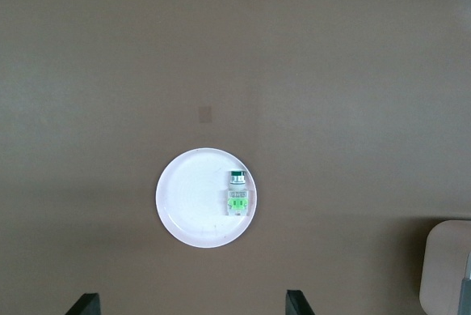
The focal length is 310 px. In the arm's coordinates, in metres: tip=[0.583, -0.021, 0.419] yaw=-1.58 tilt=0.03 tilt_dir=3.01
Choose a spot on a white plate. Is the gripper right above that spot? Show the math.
White plate: at (193, 183)
Where the gripper would land: (210, 186)
Gap right in the picture ~ -0.032 m
Gap up in the picture ~ 0.006 m
Picture right, in the arm's axes = (cos(yaw), sin(yaw)) = (cos(-1.58), sin(-1.58)) = (-0.009, -1.000)
Picture up, in the arm's axes = (-sin(yaw), cos(yaw)) = (1.000, -0.009)
Move = gap right * picture right + gap up * picture up = -0.032 * (-0.009, -1.000) + 0.006 * (1.000, -0.009) = (0.006, 0.032) m
Goal = tip + move = (0.583, -0.021) + (0.006, 0.032) = (0.589, 0.011) m
Length of the move = sqrt(0.006**2 + 0.032**2) = 0.033 m
Lined up (within 0.02 m)? 0.033 >= 0.02, so no
